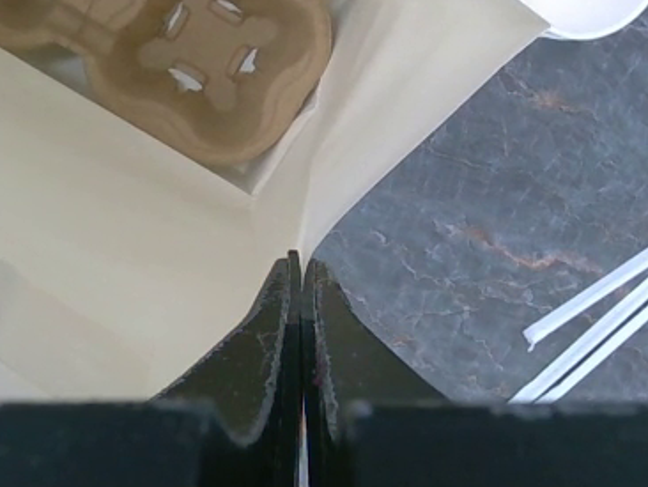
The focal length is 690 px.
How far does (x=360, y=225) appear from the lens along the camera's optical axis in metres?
0.44

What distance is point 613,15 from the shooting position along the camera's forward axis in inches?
12.23

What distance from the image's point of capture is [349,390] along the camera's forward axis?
0.08 meters

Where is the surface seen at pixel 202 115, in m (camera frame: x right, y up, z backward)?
(-0.059, 0.062, -0.332)

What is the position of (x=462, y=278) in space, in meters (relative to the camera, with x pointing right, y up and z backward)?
(0.094, -0.023, -0.474)

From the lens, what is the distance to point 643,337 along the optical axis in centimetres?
53.6

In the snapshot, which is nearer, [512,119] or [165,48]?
[165,48]

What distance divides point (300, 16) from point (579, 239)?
0.28 meters

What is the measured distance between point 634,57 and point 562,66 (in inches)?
2.22

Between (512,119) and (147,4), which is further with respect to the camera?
(512,119)

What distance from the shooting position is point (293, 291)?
12.4cm

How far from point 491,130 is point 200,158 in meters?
0.20

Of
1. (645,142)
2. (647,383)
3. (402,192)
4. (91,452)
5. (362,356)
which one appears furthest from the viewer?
(647,383)

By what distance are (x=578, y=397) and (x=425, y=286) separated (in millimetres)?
165

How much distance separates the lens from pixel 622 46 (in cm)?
45.4

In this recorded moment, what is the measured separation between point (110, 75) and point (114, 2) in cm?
3.4

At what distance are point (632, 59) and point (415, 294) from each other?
21.6 cm

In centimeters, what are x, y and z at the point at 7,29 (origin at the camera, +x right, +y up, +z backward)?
(-14.3, 9.7, -30.1)

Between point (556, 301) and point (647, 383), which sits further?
point (647, 383)

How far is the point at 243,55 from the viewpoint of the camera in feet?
1.08

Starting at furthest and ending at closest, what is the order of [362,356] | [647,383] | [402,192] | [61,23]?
[647,383] > [402,192] > [61,23] > [362,356]

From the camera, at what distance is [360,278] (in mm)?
452

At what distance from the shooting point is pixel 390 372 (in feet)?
0.29
